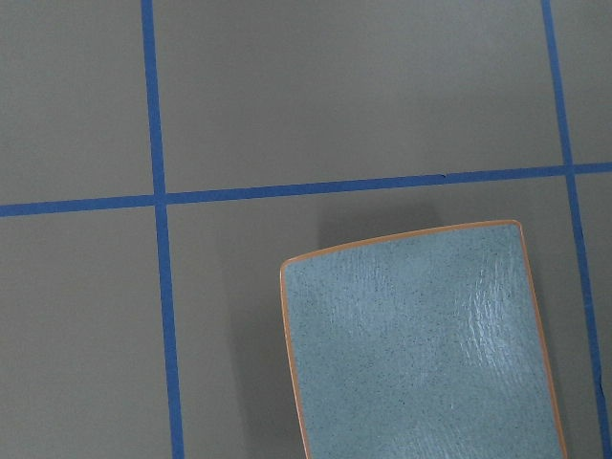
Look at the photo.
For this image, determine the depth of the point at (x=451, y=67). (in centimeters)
44.7 centimeters
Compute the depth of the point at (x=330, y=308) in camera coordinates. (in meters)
0.360 meters
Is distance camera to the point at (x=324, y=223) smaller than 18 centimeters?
no
